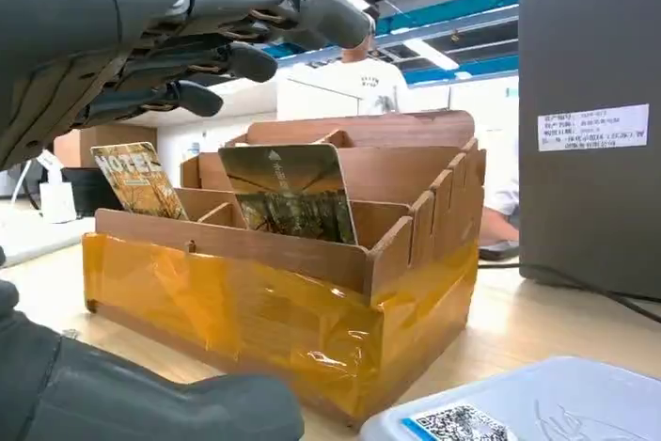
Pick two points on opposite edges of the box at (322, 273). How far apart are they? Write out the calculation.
Actual size: about 23.9 cm
Edges: (86, 287), (476, 265)
Size in pixels = sqrt((476 - 86)^2 + (287 - 265)^2) = 391 px
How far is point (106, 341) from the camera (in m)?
0.226
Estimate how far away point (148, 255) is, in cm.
21.7
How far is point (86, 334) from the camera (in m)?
0.237
